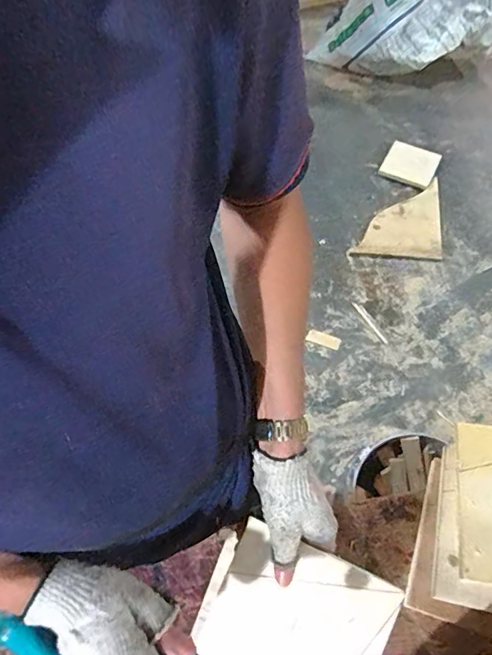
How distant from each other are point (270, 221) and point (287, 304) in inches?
3.11

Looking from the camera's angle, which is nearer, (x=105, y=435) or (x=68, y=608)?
(x=105, y=435)

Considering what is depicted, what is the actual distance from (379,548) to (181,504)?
273mm

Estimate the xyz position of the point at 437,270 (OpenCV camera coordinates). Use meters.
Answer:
(0.649, -0.187, 1.615)

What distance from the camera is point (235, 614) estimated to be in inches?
18.05

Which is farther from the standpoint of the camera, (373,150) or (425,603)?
(373,150)

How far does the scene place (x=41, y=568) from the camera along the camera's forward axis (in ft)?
1.27

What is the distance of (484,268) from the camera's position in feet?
5.28

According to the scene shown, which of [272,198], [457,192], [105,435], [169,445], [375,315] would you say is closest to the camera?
[105,435]

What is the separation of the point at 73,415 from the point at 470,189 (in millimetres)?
1834

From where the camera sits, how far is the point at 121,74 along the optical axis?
0.22m

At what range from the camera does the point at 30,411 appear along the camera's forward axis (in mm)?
267

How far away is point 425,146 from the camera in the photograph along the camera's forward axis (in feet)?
6.29

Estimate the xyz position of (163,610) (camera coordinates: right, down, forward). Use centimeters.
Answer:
(-7.0, 24.1, 38.1)

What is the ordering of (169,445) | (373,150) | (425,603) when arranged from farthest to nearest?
(373,150)
(425,603)
(169,445)

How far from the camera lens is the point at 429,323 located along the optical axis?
1531 millimetres

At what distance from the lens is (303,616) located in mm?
449

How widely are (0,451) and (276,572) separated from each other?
31.2cm

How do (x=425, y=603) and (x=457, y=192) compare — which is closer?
(x=425, y=603)

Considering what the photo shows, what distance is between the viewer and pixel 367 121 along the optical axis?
1976mm

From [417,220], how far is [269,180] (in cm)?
147.5

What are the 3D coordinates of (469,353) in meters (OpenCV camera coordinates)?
(0.703, 0.088, 1.470)

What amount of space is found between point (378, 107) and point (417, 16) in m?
0.31
